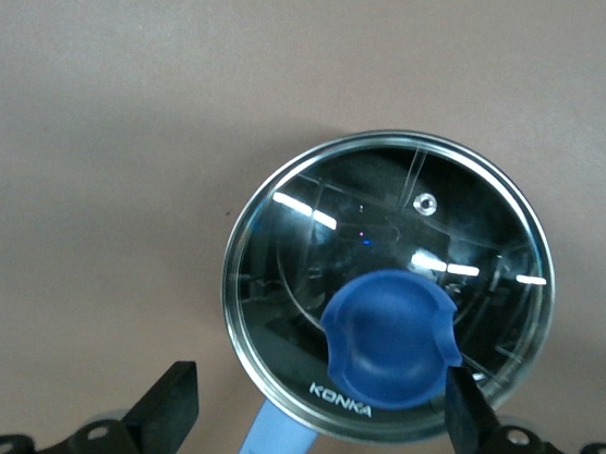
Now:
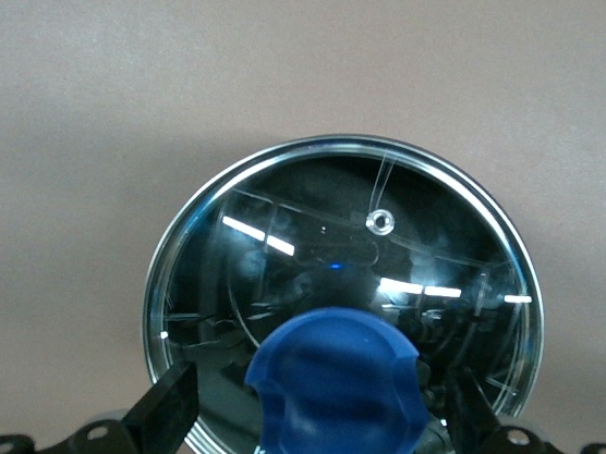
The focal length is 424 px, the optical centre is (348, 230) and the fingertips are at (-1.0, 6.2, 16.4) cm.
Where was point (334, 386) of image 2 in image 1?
[388, 332]
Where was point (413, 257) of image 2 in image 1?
[439, 238]
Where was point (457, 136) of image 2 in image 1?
[484, 131]
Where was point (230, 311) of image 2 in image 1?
[278, 274]
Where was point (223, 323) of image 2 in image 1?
[272, 284]
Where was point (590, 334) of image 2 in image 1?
[592, 311]
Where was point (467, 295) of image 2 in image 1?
[484, 274]
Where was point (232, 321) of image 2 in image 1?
[280, 282]
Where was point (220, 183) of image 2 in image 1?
[291, 167]
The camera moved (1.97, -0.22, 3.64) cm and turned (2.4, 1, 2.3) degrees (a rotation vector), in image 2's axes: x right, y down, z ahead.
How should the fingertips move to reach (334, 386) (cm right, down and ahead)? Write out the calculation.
Same point in image 1: (388, 332)
Lens distortion: small
With the camera's turn undone = (388, 332) rotated by (-2.4, -1, -2.3) degrees = (385, 349)
Disparity in x = 385 − 334 = 51 px
Pixels from centre = 385 − 348 = 37 px
Depth = (focal length × move right − pixels from centre × move ahead) / disparity = (424 × 1.97 − 37 × 3.64) / 51 = (835.28 − 134.68) / 51 = 700.6 / 51 = 13.7 cm
Right of the camera = (x − centre x) × depth / focal length = (334 − 348) × 13.7 / 424 = -0.5 cm
Down from the camera = (y − centre y) × depth / focal length = (386 − 230) × 13.7 / 424 = 5.0 cm
From the fingertips = (right, down, depth) − fingertips = (-0.5, 5.0, 13.7) − (-1.0, 6.2, 16.4) = (0.5, -1.2, -2.7) cm
Is that point where the fingertips would close? maybe
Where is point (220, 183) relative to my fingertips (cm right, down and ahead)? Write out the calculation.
Same point in image 1: (291, 167)
Lens distortion: small
With the camera's turn undone = (291, 167) rotated by (-2.4, -1, -2.3) degrees = (282, 187)
Disparity in x = 282 − 220 = 62 px
Pixels from centre = 282 − 348 = -66 px
Depth = (focal length × move right − pixels from centre × move ahead) / disparity = (424 × 1.97 − (-66) × 3.64) / 62 = (835.28 − (-240.24)) / 62 = 1075.52 / 62 = 17.3 cm
Right of the camera = (x − centre x) × depth / focal length = (220 − 348) × 17.3 / 424 = -5.2 cm
Down from the camera = (y − centre y) × depth / focal length = (183 − 230) × 17.3 / 424 = -1.9 cm
From the fingertips = (right, down, depth) − fingertips = (-5.2, -1.9, 17.3) − (-1.0, 6.2, 16.4) = (-4.2, -8.1, 0.9) cm
Is that point where the fingertips would close? no
